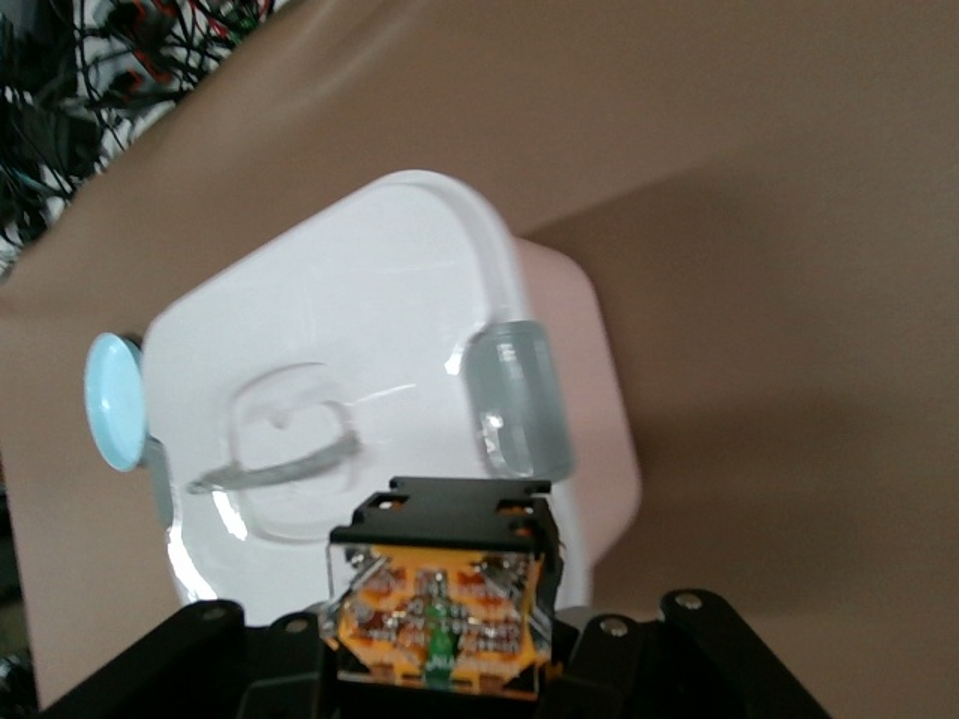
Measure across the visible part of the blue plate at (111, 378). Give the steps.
Real span ≈ 18.8 cm
Edges: (109, 334), (121, 471)
Span in the image = √((121 − 109)² + (471 − 334)²) = 138 px
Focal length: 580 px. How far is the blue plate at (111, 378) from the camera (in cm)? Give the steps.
Distance from the camera = focal length × real span ÷ span in the image = 580 × 18.8 ÷ 138 = 79.0 cm
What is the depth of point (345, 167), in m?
0.50
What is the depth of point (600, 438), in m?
0.30
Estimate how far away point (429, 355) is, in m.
0.25
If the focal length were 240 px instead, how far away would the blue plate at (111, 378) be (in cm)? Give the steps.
Distance from the camera = focal length × real span ÷ span in the image = 240 × 18.8 ÷ 138 = 32.7 cm
